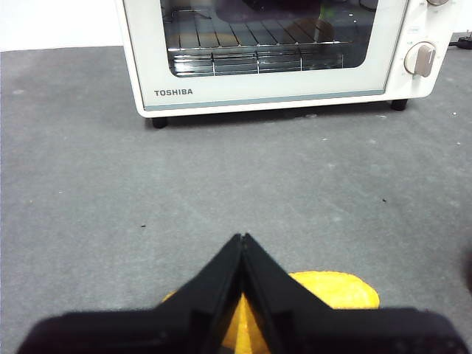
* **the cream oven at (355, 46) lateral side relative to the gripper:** right
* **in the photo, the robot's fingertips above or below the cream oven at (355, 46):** below
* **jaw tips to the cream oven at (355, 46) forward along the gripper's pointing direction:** 302 millimeters
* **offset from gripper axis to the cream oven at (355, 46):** right: 127 millimeters, up: 77 millimeters
